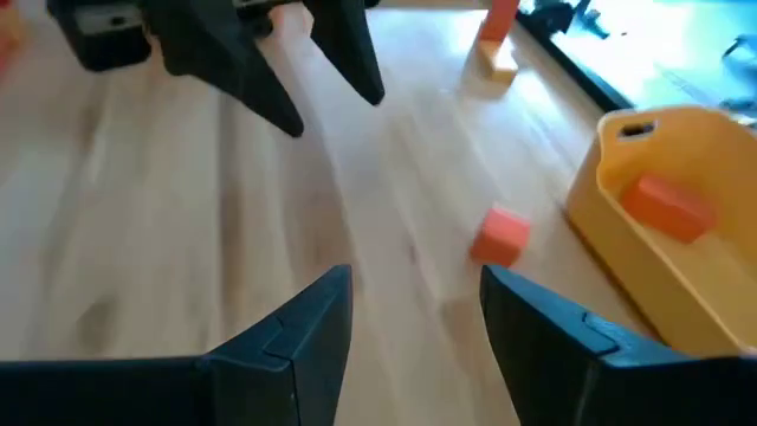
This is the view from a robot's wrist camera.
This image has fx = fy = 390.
Would the fingertips go beyond being level with the orange block at column 658, row 202 if the gripper moved 40 cm the way it points?
[1] Yes
[2] No

1

I need the gripper to get away from the yellow tray at column 713, row 288. In the image, should it go down or up?
[1] up
[2] down

1

Give the sideways direction in the photo in which the yellow tray at column 713, row 288 must be moved to align with the gripper.
[1] left
[2] right

1

Tell me: right or left, which direction moves the gripper away from the orange block at column 658, row 202?
[1] right
[2] left

2

If the yellow tray at column 713, row 288 were slid to the orange block at column 658, row 202, which way would it move in the image, down or up?
[1] down
[2] up

2

